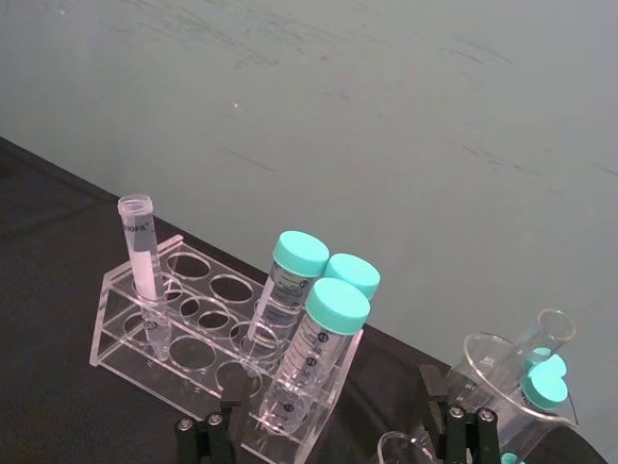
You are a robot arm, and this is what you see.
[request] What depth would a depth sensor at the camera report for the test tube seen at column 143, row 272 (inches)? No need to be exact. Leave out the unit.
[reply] 10
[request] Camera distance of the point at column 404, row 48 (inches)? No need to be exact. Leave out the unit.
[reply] 26
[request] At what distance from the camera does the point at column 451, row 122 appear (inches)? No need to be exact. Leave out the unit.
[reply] 27
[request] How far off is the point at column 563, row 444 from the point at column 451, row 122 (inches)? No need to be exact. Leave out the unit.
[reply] 19
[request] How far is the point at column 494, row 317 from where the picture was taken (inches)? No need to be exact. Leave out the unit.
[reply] 30
